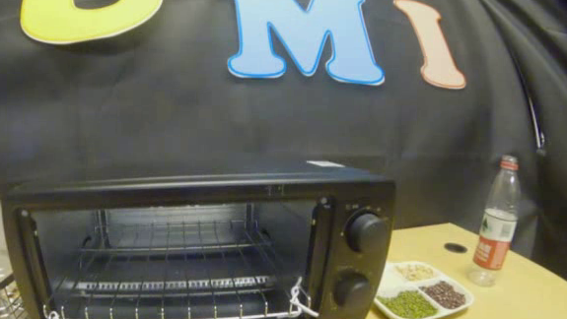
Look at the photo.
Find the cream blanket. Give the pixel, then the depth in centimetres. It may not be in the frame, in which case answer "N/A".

N/A

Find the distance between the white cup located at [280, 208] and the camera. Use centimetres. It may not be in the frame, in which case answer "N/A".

N/A

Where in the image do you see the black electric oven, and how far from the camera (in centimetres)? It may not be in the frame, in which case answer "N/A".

[362, 198], 27.9 cm

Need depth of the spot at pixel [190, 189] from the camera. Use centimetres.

23.1

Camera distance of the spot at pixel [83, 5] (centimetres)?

48.4

